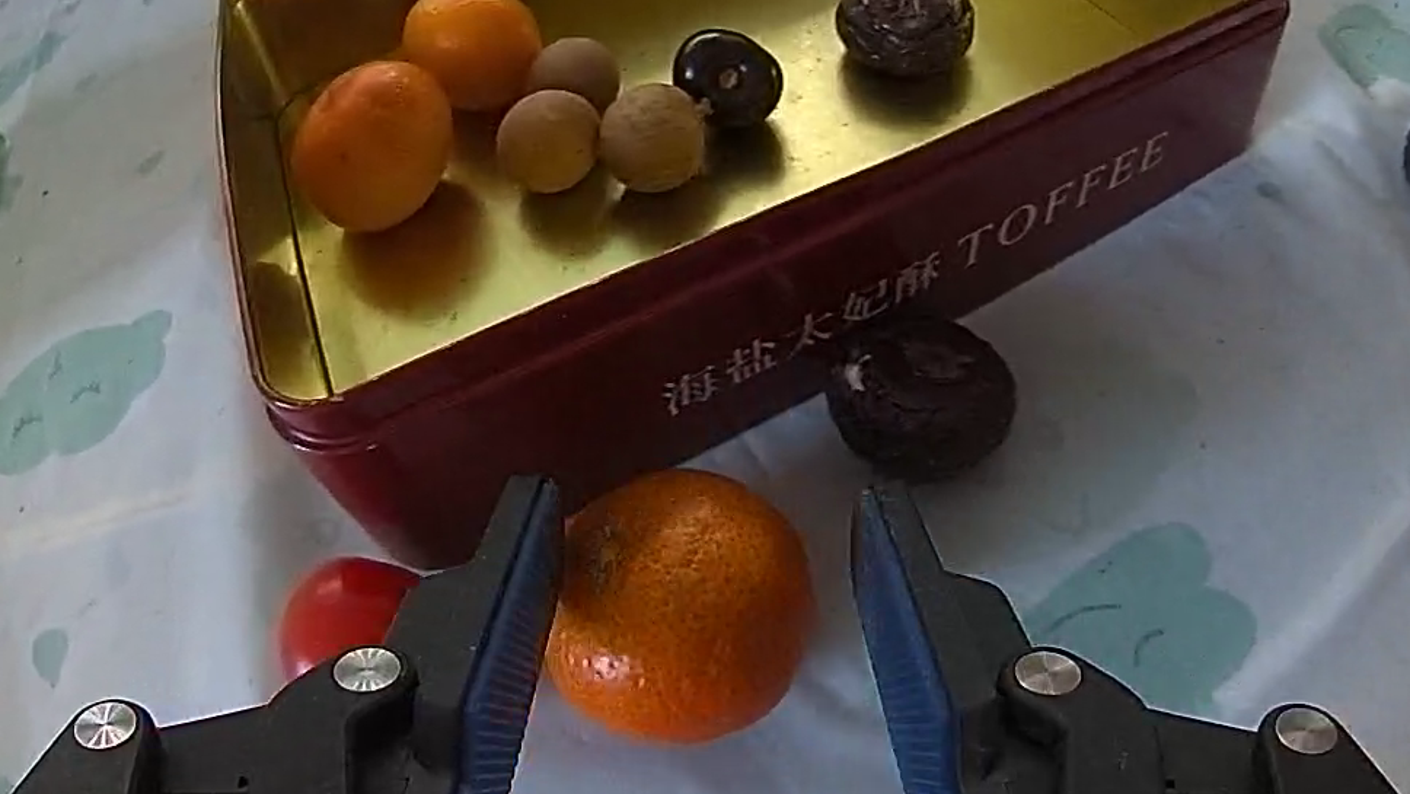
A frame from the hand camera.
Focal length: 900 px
### Grasp planning: width of the wrinkled dark fruit located at 921,395?
3.2 centimetres

